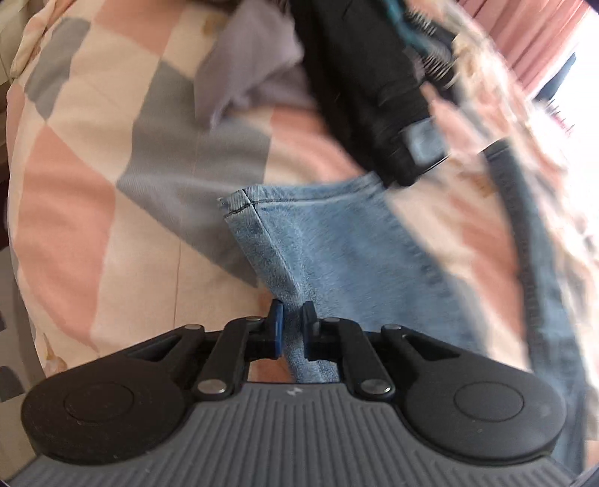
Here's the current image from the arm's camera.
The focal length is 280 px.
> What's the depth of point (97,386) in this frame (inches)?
2.0 inches, roughly.
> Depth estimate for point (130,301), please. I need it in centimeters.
That's 17.4 centimeters.
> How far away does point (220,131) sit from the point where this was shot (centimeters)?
Estimated at 22.6 centimeters.
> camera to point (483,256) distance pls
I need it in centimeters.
Estimated at 28.6 centimeters.
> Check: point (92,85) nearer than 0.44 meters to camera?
Yes
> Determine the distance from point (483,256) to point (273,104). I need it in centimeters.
28.9 centimeters
